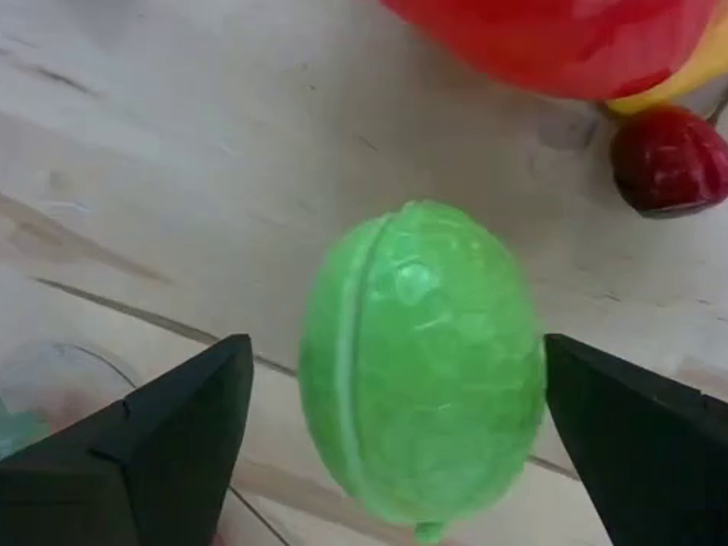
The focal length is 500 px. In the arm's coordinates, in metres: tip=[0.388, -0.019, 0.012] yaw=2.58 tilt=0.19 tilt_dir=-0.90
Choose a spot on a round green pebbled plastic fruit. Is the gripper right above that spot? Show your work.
Round green pebbled plastic fruit: pixel (422, 369)
Where the gripper would land: (411, 352)
Offset right in the picture ≈ 0.003 m
Offset up in the picture ≈ 0.008 m, ignoring height (the point only appears below the landing spot because of the viewpoint)
Picture right, in the arm's axes = (cos(yaw), sin(yaw)) = (cos(2.58), sin(2.58)) = (-0.846, 0.533)
Picture up, in the arm's axes = (-sin(yaw), cos(yaw)) = (-0.533, -0.846)
Move = offset right * picture right + offset up * picture up = 0.003 * (-0.846, 0.533) + 0.008 * (-0.533, -0.846) = (-0.007, -0.005) m
Target = tip + move = (0.388, -0.019) + (-0.007, -0.005) = (0.381, -0.024) m
Distance to move = sqrt((-0.007)^2 + (-0.005)^2) = 0.009 m
Lined up (within 0.02 m)? 0.009 < 0.02, so yes
